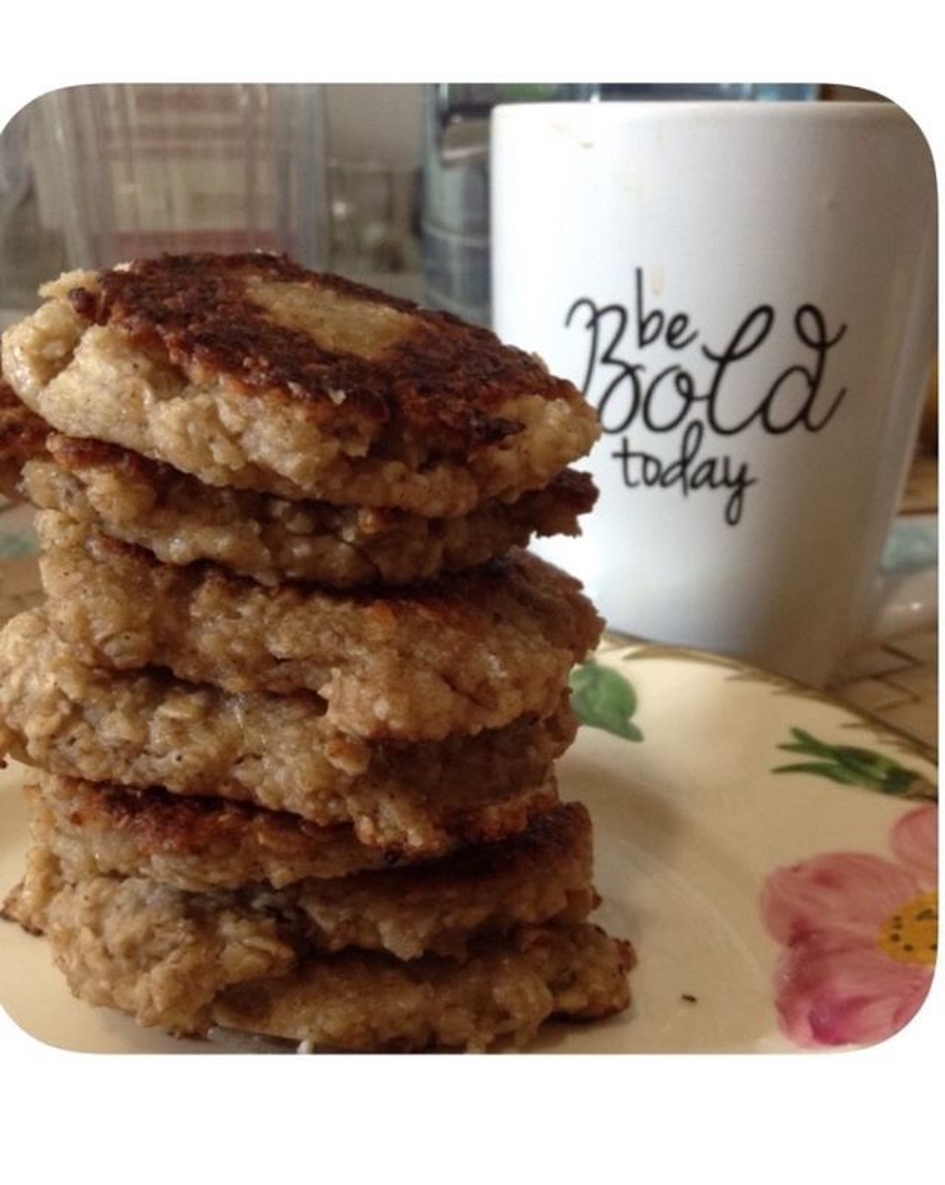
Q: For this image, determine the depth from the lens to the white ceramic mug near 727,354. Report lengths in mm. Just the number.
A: 341
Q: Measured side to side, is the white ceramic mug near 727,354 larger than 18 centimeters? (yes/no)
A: No
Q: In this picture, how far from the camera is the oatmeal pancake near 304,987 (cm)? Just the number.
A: 25.1
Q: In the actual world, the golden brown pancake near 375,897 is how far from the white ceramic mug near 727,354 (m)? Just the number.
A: 0.138
